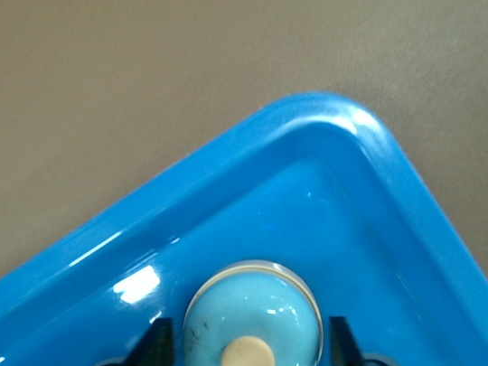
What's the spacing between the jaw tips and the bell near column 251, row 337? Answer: Something like 34mm.
